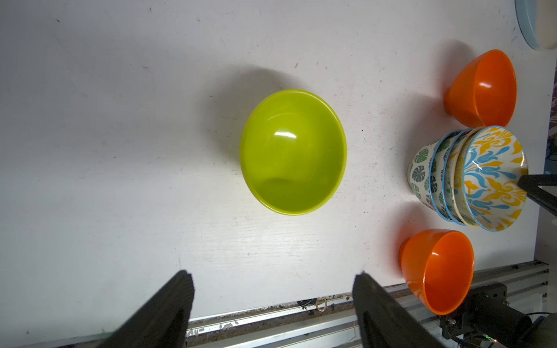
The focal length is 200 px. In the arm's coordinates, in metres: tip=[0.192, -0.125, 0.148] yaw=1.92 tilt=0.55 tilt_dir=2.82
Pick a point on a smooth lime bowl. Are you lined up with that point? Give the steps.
Smooth lime bowl: pixel (292, 145)
Where the gripper would land: (233, 212)
Offset right in the image ≈ 0.067 m
Offset up in the image ≈ 0.071 m
Image right, in the arm's axes = (cos(yaw), sin(yaw)) = (cos(1.92), sin(1.92)) = (-0.342, 0.940)
Image up, in the arm's axes = (-sin(yaw), cos(yaw)) = (-0.940, -0.342)
Move = offset right · image right + offset up · image up = 0.067 · (-0.342, 0.940) + 0.071 · (-0.940, -0.342) = (-0.090, 0.039) m
Target = tip + move = (0.192, -0.125) + (-0.090, 0.039) = (0.102, -0.086) m
Distance to move = √((-0.090)² + 0.039²) = 0.098 m
Lined up (within 0.02 m)? 0.098 ≥ 0.02, so no
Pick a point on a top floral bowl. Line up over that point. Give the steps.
Top floral bowl: pixel (494, 168)
Where the gripper would land: (233, 212)
Offset right in the image ≈ 0.346 m
Offset up in the image ≈ 0.043 m
Image right, in the arm's axes = (cos(yaw), sin(yaw)) = (cos(1.92), sin(1.92)) = (-0.342, 0.940)
Image up, in the arm's axes = (-sin(yaw), cos(yaw)) = (-0.940, -0.342)
Move = offset right · image right + offset up · image up = 0.346 · (-0.342, 0.940) + 0.043 · (-0.940, -0.342) = (-0.159, 0.311) m
Target = tip + move = (0.192, -0.125) + (-0.159, 0.311) = (0.033, 0.186) m
Distance to move = √((-0.159)² + 0.311²) = 0.349 m
Lined up already (within 0.02 m)? 0.349 ≥ 0.02, so no
